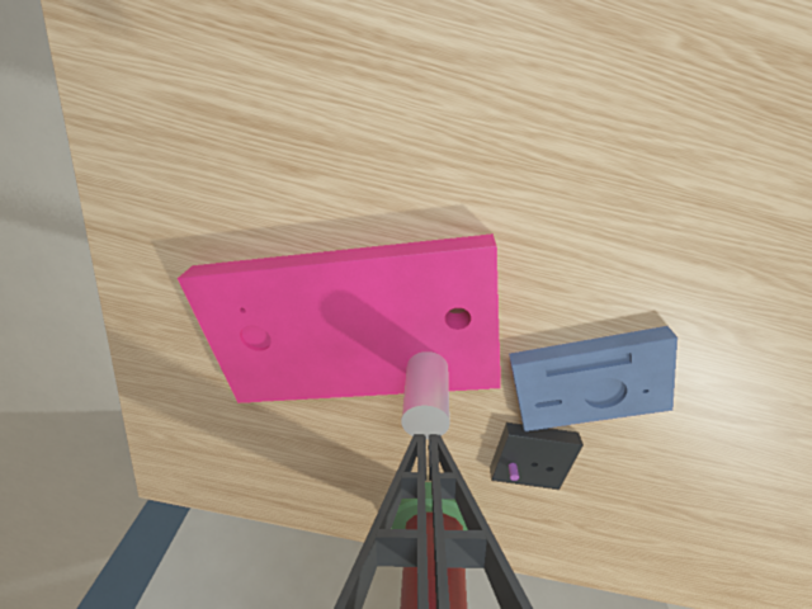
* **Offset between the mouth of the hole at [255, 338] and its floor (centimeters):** 0.4 cm
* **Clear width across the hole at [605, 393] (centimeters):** 3.0 cm
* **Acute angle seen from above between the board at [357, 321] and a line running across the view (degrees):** 8°
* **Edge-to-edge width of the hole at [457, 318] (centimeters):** 1.7 cm
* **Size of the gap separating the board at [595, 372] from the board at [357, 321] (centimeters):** 0.9 cm
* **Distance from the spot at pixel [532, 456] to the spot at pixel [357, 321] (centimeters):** 19.3 cm
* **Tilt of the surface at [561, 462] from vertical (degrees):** 90°
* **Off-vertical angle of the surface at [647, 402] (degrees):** 90°
